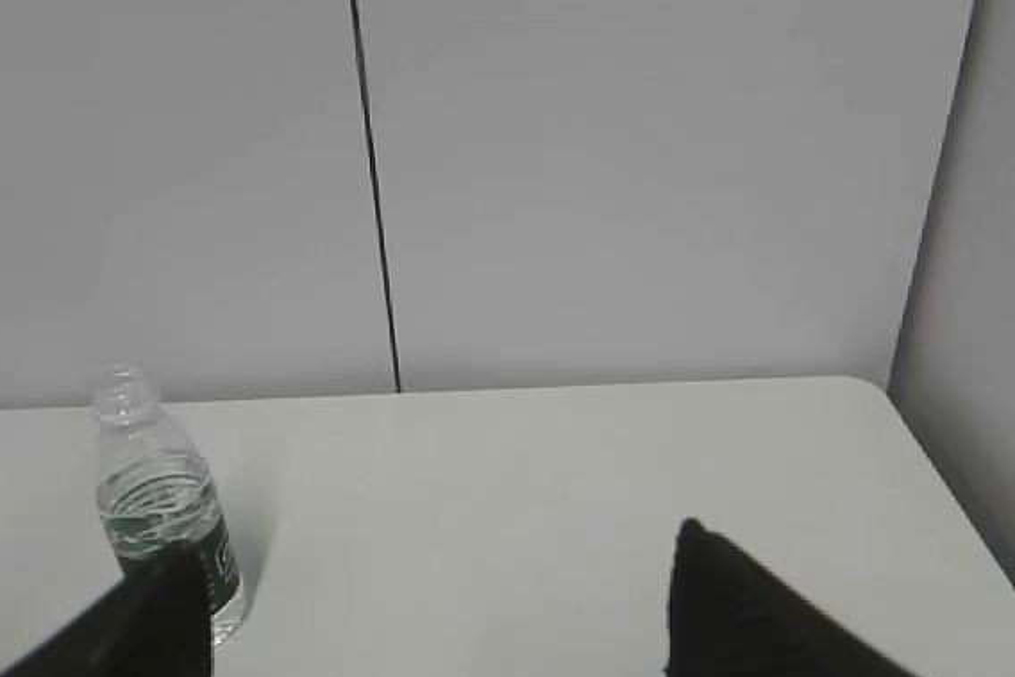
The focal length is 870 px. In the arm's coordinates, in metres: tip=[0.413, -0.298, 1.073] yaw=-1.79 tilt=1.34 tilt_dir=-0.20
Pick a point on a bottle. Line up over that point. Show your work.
Bottle: pixel (158, 508)
Where the gripper would land: below the picture
Error right in the picture: about -0.155 m
Error up in the picture: about 0.249 m
Picture right, in the arm's axes = (cos(yaw), sin(yaw)) = (cos(-1.79), sin(-1.79)) = (-0.217, -0.976)
Picture up, in the arm's axes = (-sin(yaw), cos(yaw)) = (0.976, -0.217)
Move = error right * picture right + error up * picture up = -0.155 * (-0.217, -0.976) + 0.249 * (0.976, -0.217) = (0.277, 0.097) m
New position = tip + move = (0.413, -0.298) + (0.277, 0.097) = (0.690, -0.201) m
Distance to move = sqrt(0.277^2 + 0.097^2) = 0.293 m
Lined up before moving (within 0.02 m)? 0.293 >= 0.02, so no
